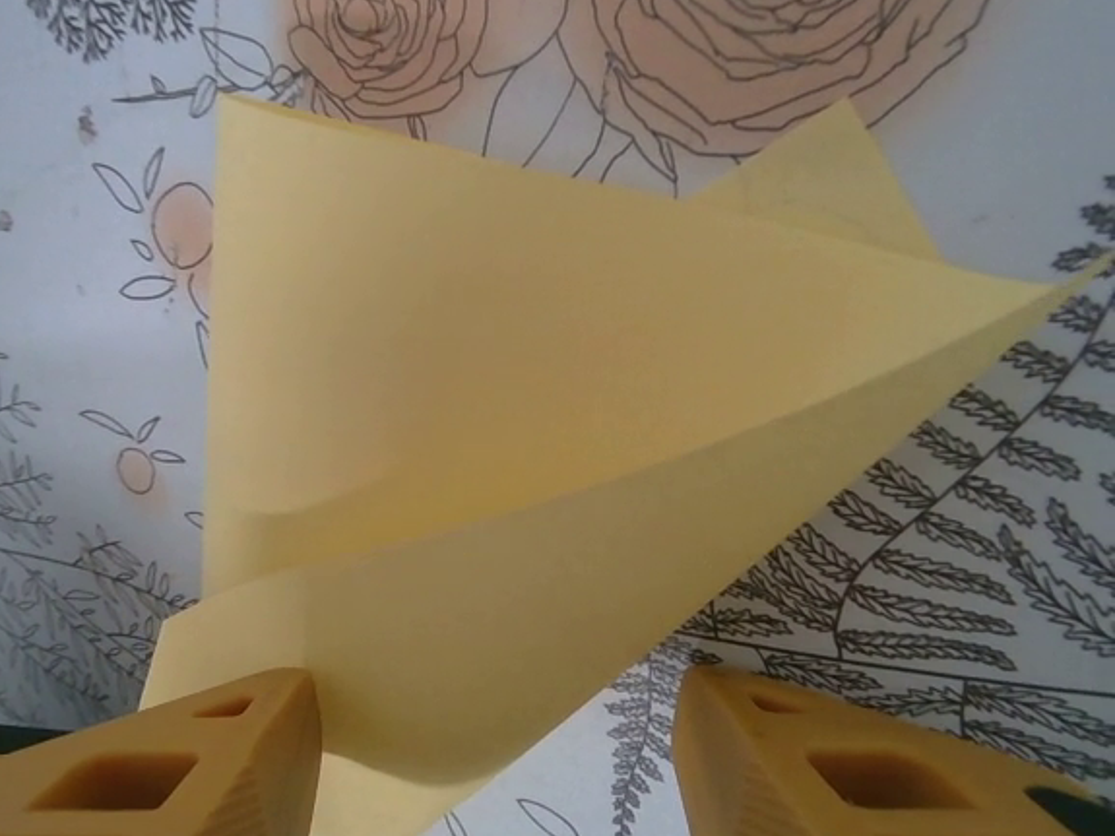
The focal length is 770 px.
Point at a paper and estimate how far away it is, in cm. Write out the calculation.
Location: (522, 408)
Endpoints: (279, 109), (697, 607)
Span in the image = √((697 - 279)² + (607 - 109)²) = 650 px
Physical span ≈ 7.7 cm
Depth = focal length · physical span / span in the image = 770 · 7.7 / 650 = 9.1 cm
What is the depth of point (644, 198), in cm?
7.7
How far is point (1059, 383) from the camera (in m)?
0.069
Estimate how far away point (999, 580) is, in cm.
7.5
